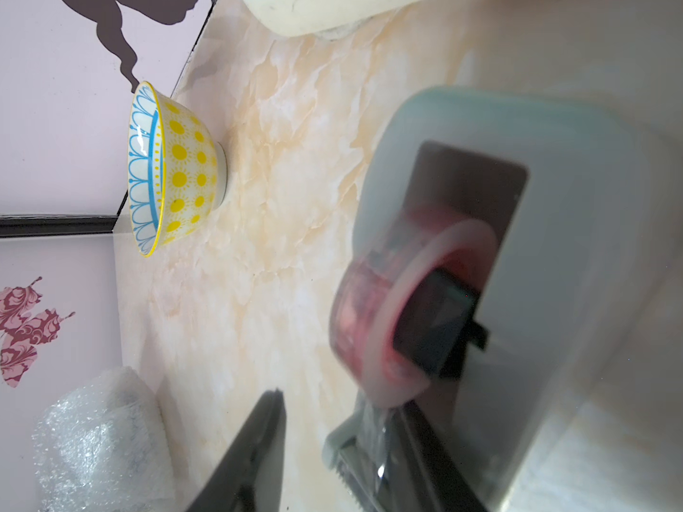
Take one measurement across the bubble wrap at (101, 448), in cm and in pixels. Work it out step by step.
Real span ≈ 15.3 cm
Opposite edges: (35, 461), (165, 436)
Span in pixels = sqrt((165 - 35)^2 + (461 - 436)^2) = 132 px
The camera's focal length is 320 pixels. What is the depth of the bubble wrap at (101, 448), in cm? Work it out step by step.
Distance from the camera = focal length * real span / span in pixels = 320 * 15.3 / 132 = 37.1 cm
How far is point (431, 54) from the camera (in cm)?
12.2
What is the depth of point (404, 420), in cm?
7.8
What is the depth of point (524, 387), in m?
0.060
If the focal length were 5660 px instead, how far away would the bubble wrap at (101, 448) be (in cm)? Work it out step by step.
Distance from the camera = focal length * real span / span in pixels = 5660 * 15.3 / 132 = 656.0 cm
